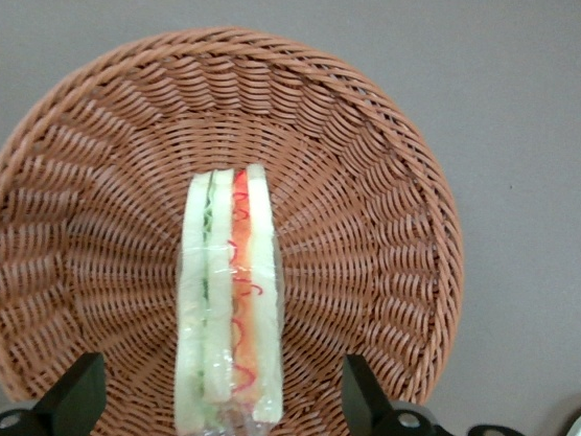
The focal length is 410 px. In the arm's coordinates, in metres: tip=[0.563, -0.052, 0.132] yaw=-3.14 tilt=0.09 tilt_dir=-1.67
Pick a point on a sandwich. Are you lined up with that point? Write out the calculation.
Sandwich: pixel (230, 310)
Where the gripper would land: (229, 343)
Gap right in the image ~ 0.000 m
Gap up in the image ~ 0.012 m
Image right, in the arm's axes = (cos(yaw), sin(yaw)) = (cos(-3.14), sin(-3.14)) = (-1.000, -0.002)
Image up, in the arm's axes = (-sin(yaw), cos(yaw)) = (0.002, -1.000)
Move = gap right * image right + gap up * image up = 0.000 * (-1.000, -0.002) + 0.012 * (0.002, -1.000) = (0.000, -0.012) m
Target = tip + move = (0.563, -0.052) + (0.000, -0.012) = (0.563, -0.064) m
Length of the move = sqrt(0.000**2 + (-0.012)**2) = 0.012 m
Lined up (within 0.02 m)? 0.012 < 0.02, so yes
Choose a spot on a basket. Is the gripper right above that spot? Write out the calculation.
Basket: pixel (77, 237)
Where the gripper would land: (229, 343)
Gap right in the image ~ -0.110 m
Gap up in the image ~ 0.039 m
Image right, in the arm's axes = (cos(yaw), sin(yaw)) = (cos(-3.14), sin(-3.14)) = (-1.000, -0.002)
Image up, in the arm's axes = (-sin(yaw), cos(yaw)) = (0.002, -1.000)
Move = gap right * image right + gap up * image up = -0.110 * (-1.000, -0.002) + 0.039 * (0.002, -1.000) = (0.110, -0.039) m
Target = tip + move = (0.563, -0.052) + (0.110, -0.039) = (0.673, -0.091) m
Length of the move = sqrt(0.110**2 + (-0.039)**2) = 0.117 m
Lined up (within 0.02 m)? 0.117 >= 0.02, so no
